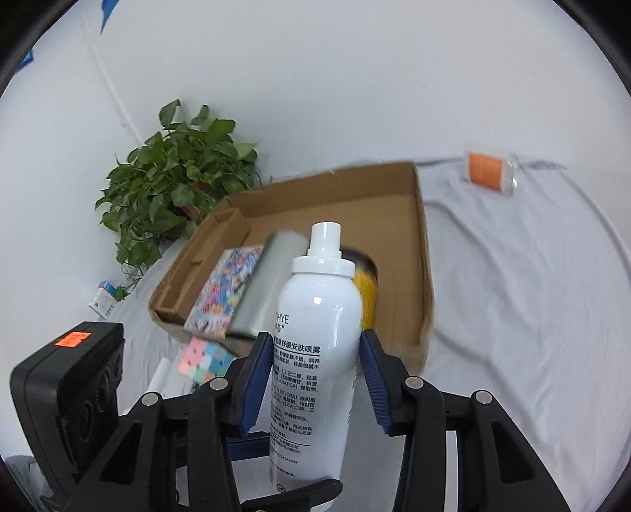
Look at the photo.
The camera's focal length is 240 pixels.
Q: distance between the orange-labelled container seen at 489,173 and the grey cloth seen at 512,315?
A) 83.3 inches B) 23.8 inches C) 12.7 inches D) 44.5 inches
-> C
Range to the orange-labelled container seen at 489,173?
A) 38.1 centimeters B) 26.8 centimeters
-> A
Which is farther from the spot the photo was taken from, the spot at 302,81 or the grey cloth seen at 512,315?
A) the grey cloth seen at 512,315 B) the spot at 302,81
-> B
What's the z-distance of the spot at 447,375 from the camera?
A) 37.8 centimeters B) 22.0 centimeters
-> B
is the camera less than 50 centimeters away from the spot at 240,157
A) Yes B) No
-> B
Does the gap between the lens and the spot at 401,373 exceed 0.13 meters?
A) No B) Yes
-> A
